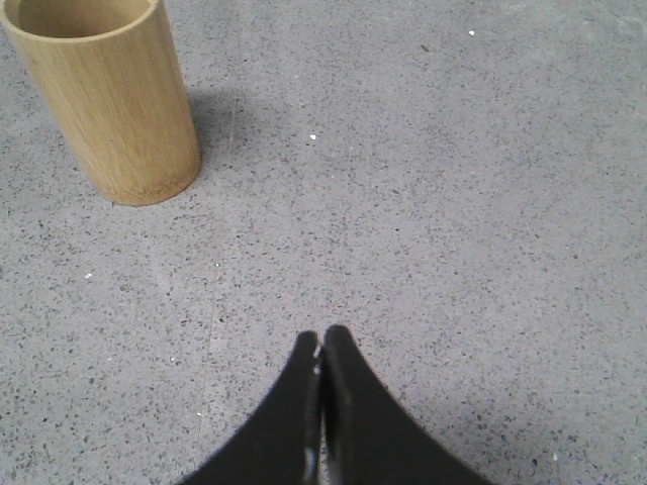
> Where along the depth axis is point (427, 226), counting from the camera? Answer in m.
0.342m.
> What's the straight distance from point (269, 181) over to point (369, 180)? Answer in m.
0.073m.
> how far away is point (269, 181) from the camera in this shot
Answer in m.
0.359m.
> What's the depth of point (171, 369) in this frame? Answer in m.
0.280m.
